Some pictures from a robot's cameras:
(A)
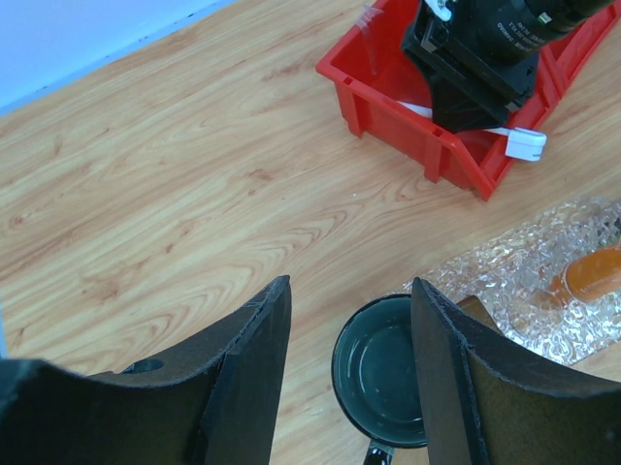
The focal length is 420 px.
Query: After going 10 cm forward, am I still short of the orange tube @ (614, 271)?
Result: nope
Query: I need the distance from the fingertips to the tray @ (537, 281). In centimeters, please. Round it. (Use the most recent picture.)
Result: 25 cm
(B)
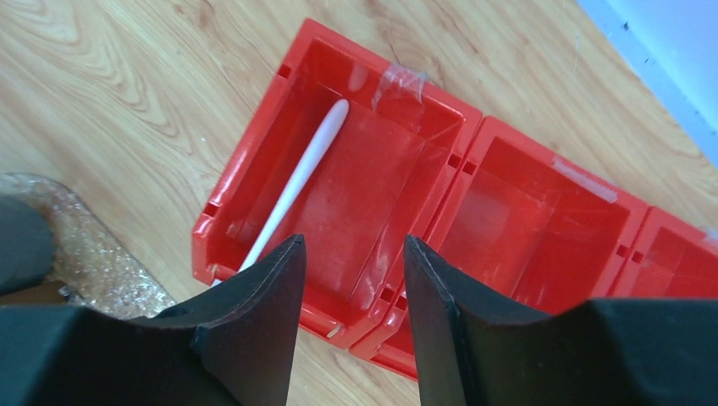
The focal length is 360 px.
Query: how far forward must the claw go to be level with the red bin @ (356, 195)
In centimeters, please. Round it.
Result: 11 cm
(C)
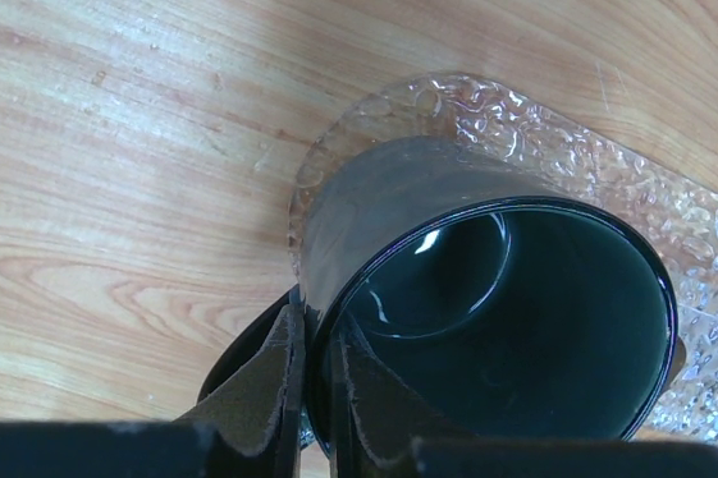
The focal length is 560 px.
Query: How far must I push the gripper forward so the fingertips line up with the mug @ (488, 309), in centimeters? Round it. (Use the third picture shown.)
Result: 3 cm
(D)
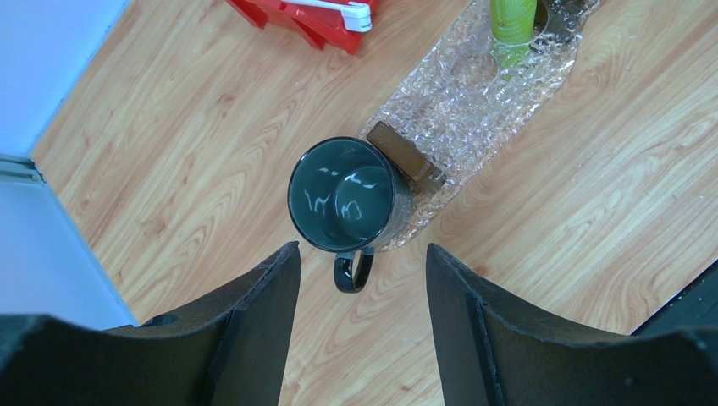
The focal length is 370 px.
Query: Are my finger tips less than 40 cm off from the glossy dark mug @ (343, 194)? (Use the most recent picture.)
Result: yep
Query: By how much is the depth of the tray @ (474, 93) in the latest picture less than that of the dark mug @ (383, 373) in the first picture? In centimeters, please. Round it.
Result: 6 cm
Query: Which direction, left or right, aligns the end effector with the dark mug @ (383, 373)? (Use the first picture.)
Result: right
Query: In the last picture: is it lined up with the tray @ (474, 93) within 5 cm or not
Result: nope
